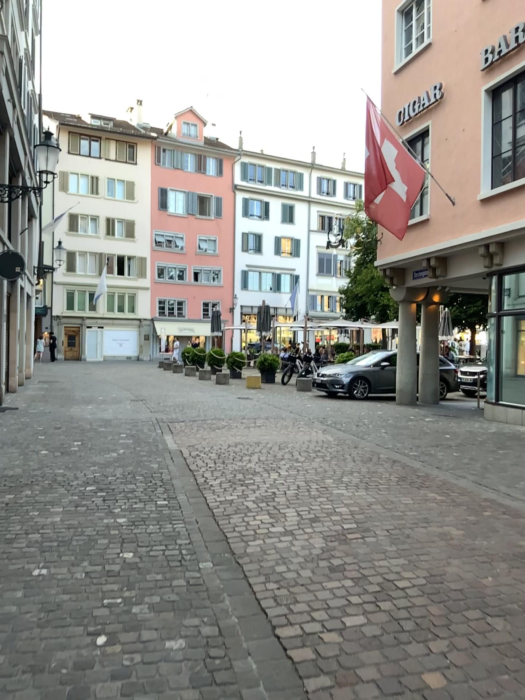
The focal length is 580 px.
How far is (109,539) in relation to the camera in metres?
4.16

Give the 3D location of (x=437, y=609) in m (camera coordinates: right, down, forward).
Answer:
(0.92, 1.40, 3.06)

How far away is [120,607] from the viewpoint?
10.2 ft

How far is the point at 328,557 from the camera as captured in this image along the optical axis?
3.83 m

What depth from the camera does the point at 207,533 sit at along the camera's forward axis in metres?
4.35

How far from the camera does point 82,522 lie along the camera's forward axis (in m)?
4.42

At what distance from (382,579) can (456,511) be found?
164 cm

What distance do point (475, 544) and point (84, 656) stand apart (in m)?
2.72

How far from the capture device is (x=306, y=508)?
4.88 metres

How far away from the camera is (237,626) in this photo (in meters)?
2.92

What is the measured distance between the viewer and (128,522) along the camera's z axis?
4516 millimetres

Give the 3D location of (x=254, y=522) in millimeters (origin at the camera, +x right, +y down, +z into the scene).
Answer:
(-56, 1407, 4574)

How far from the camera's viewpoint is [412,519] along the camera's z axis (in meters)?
4.62

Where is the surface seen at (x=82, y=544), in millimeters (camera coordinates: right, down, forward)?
(-1234, 1388, 4023)

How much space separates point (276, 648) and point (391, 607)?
0.73 metres
